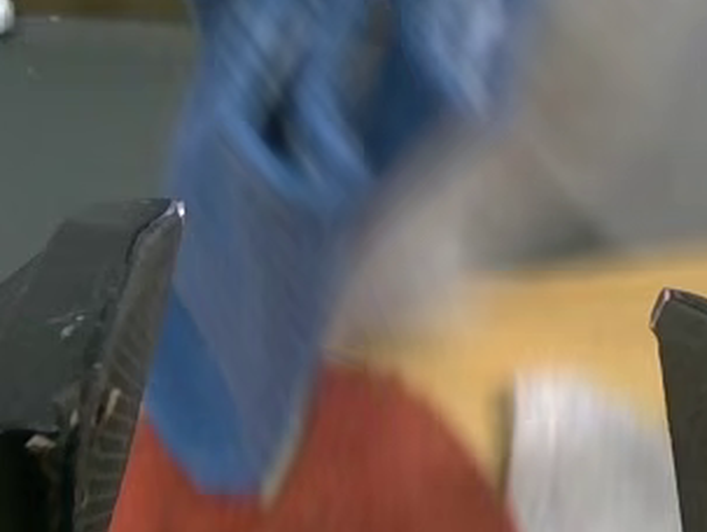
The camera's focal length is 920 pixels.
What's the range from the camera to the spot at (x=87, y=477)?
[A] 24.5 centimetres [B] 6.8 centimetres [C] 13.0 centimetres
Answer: [B]
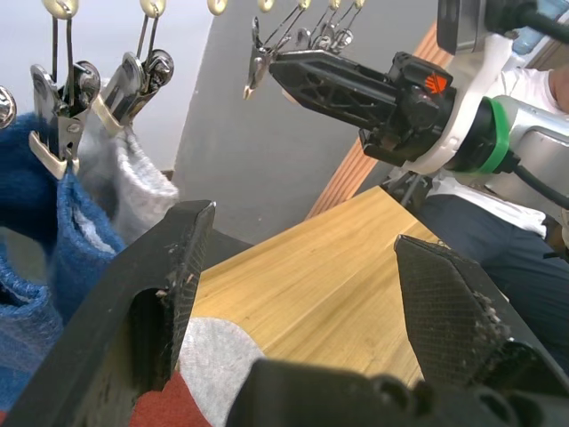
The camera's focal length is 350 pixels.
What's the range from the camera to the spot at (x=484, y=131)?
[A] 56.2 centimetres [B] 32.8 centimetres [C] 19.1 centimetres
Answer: [C]
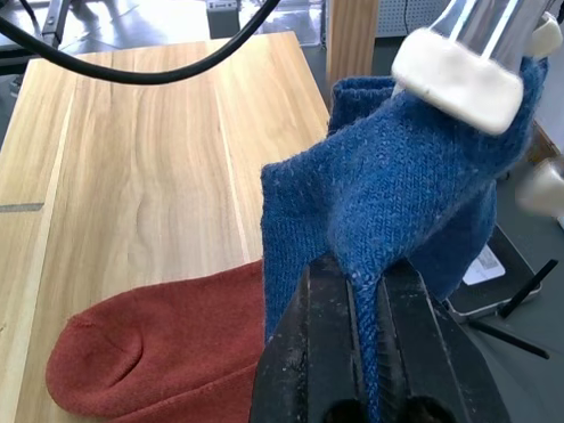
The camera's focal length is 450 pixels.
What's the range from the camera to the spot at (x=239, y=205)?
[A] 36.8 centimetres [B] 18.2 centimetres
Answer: [A]
